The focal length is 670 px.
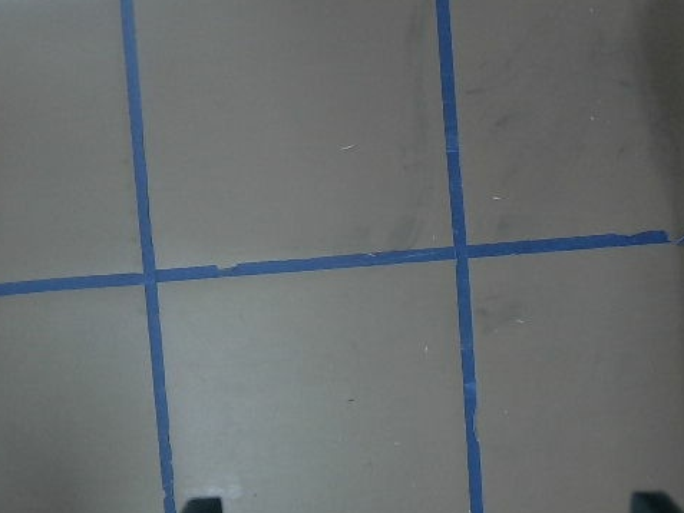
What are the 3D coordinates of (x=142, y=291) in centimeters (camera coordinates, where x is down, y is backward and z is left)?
(2.8, -53.3, 15.7)

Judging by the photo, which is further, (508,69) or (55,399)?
(55,399)

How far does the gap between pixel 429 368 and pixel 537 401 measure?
3.37 inches

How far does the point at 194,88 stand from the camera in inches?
20.51

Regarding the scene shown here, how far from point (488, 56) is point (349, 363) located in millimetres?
255

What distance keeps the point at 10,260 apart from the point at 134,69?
181 millimetres

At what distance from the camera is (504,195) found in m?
0.497

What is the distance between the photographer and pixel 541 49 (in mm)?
490

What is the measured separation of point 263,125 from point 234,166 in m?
0.039

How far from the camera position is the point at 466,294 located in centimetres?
50.3

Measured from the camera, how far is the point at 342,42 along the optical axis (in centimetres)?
50.7

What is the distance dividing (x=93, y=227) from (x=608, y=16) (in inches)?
16.65

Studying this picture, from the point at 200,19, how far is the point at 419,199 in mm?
217

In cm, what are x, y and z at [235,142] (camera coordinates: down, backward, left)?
(-8.8, -51.9, 8.1)

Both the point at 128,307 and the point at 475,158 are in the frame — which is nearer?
the point at 475,158

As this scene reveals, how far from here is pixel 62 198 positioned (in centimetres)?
53.7

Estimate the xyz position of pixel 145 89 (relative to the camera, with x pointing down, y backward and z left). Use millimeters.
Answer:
(-129, -525, 152)

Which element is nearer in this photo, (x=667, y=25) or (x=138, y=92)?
(x=667, y=25)

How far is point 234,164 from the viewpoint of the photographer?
52.0 centimetres

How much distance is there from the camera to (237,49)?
1.693 ft

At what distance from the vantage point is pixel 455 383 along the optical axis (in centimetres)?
50.7
